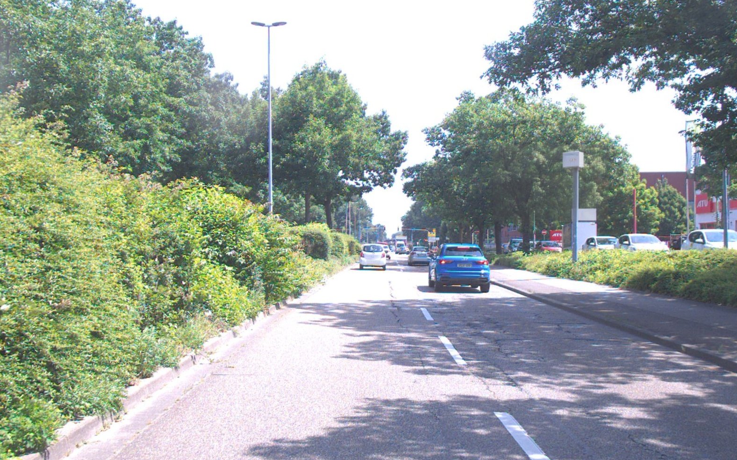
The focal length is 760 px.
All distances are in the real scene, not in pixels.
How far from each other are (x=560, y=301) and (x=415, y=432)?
46.6 ft

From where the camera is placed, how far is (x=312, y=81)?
50.0 meters

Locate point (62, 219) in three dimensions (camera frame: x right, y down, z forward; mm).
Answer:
(-2421, -77, 5973)

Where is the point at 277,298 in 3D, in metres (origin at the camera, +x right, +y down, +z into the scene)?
(-2.12, 1.53, 17.64)

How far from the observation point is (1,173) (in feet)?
17.0

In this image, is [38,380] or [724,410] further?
[724,410]

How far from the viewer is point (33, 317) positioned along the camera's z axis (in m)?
5.07

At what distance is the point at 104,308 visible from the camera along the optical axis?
6807 mm

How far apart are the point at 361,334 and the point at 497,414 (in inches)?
248

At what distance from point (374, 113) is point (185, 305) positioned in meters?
53.5

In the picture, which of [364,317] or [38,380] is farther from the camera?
[364,317]

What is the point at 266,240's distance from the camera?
631 inches

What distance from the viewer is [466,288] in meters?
26.8

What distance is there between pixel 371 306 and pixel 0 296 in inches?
587

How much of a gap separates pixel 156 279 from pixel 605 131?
39.6 m

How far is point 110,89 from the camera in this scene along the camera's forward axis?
31577 mm

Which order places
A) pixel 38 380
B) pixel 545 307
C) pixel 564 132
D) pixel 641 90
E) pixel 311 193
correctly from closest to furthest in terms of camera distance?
1. pixel 38 380
2. pixel 545 307
3. pixel 641 90
4. pixel 564 132
5. pixel 311 193

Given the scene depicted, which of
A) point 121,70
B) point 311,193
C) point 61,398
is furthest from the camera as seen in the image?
point 311,193

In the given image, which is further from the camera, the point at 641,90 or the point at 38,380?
the point at 641,90

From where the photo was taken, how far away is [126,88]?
32.9 metres

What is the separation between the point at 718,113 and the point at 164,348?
44.8 ft

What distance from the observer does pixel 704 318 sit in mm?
14521

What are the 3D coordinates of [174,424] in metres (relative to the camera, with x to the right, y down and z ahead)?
(-1.66, 1.58, 6.45)
